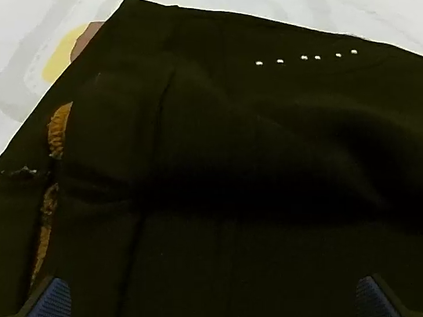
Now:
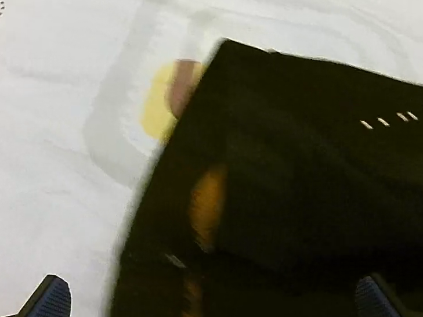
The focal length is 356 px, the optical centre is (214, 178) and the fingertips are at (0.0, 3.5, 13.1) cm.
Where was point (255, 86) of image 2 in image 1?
[147, 34]
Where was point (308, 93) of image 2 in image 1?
[203, 40]
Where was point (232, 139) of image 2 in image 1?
[101, 71]
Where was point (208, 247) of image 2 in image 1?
[62, 161]
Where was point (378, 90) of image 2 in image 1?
[284, 37]
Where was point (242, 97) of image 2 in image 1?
[130, 42]
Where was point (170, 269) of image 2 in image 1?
[30, 184]
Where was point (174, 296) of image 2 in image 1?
[31, 210]
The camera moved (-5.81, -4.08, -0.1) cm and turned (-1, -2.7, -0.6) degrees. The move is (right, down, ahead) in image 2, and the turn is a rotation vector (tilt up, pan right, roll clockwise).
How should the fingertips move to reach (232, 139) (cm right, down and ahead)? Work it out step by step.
In image 1: (101, 71)
Lens distortion: noticeable, but triangulation still works here
Without the rotation = (101, 71) rotated by (1, 2.7, 0.6) degrees = (120, 65)
Disparity in x = 120 - 232 = -112 px
Pixels from centre = 120 - 214 = -94 px
Depth = (focal length × move right - pixels from centre × move ahead) / disparity = (356 × (-5.81) - (-94) × (-0.1)) / (-112) = (-2068.36 - 9.4) / (-112) = -2077.76 / (-112) = 18.6 cm
Right of the camera = (x - centre x) × depth / focal length = (232 - 214) × 18.6 / 356 = 0.9 cm
Down from the camera = (y - centre y) × depth / focal length = (139 - 178) × 18.6 / 356 = -2.0 cm
From the fingertips = (right, down, depth) - fingertips = (0.9, -2.0, 18.6) - (0.0, 3.5, 13.1) = (0.9, -5.5, 5.5) cm
Between the fingers? no
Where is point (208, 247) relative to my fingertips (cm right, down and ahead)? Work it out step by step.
In image 1: (62, 161)
Lens distortion: noticeable, but triangulation still works here
Without the rotation = (62, 161) rotated by (1, 2.7, 0.6) degrees = (82, 154)
Disparity in x = 82 - 208 = -126 px
Pixels from centre = 82 - 214 = -132 px
Depth = (focal length × move right - pixels from centre × move ahead) / disparity = (356 × (-5.81) - (-132) × (-0.1)) / (-126) = (-2068.36 - 13.2) / (-126) = -2081.56 / (-126) = 16.5 cm
Right of the camera = (x - centre x) × depth / focal length = (208 - 214) × 16.5 / 356 = -0.3 cm
Down from the camera = (y - centre y) × depth / focal length = (247 - 178) × 16.5 / 356 = 3.2 cm
From the fingertips = (right, down, depth) - fingertips = (-0.3, 3.2, 16.5) - (0.0, 3.5, 13.1) = (-0.3, -0.3, 3.4) cm
Between the fingers? no
